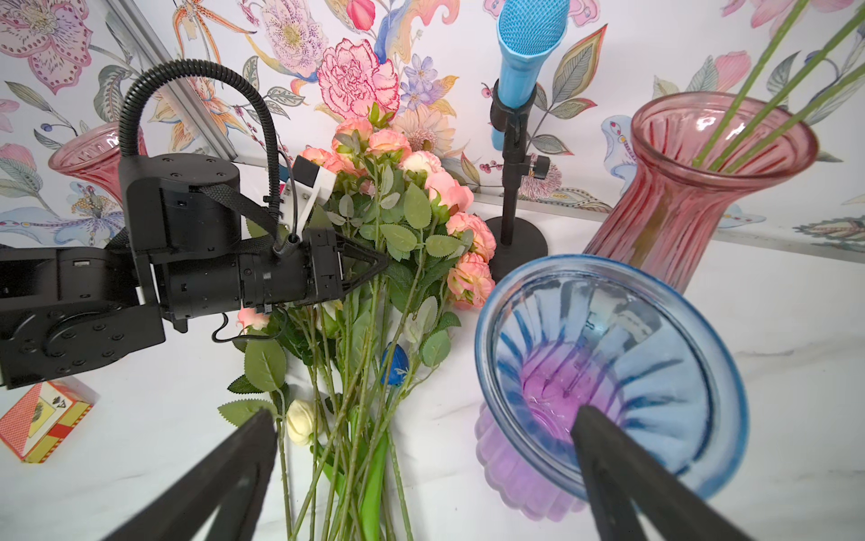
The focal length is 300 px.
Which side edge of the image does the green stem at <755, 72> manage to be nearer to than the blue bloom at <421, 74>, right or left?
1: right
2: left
1: right
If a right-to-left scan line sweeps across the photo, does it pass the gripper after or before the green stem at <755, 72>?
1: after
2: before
1: after
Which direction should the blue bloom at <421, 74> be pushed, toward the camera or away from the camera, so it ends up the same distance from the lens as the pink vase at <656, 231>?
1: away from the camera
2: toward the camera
2: toward the camera
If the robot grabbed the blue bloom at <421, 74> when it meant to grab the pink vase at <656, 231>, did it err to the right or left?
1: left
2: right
1: left
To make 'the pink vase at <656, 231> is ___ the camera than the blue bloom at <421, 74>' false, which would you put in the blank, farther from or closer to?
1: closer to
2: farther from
2: farther from
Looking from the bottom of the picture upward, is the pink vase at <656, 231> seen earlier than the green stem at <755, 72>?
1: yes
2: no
1: yes
